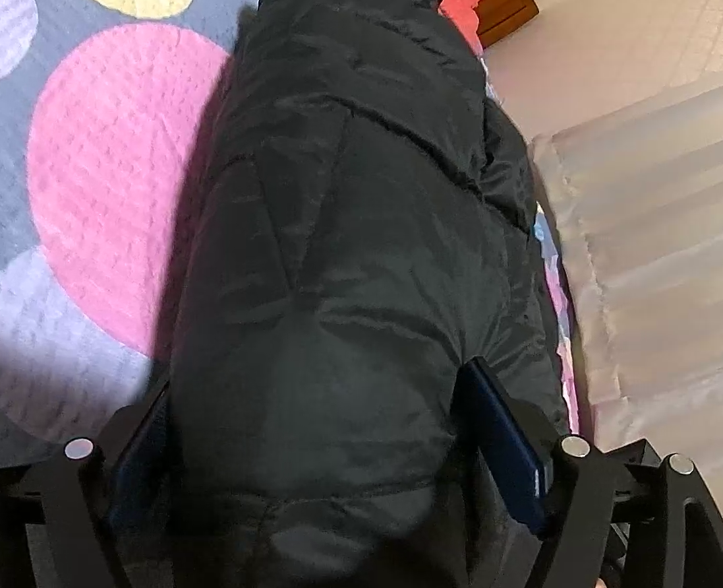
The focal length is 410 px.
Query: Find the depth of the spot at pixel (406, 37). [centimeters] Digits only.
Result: 15.9
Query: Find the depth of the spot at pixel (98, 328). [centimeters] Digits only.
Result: 10.8
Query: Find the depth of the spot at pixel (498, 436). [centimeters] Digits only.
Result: 8.9
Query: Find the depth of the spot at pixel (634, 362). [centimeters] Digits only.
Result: 72.6
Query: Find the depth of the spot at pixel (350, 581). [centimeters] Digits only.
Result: 7.1
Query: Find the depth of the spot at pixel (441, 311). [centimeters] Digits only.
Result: 11.3
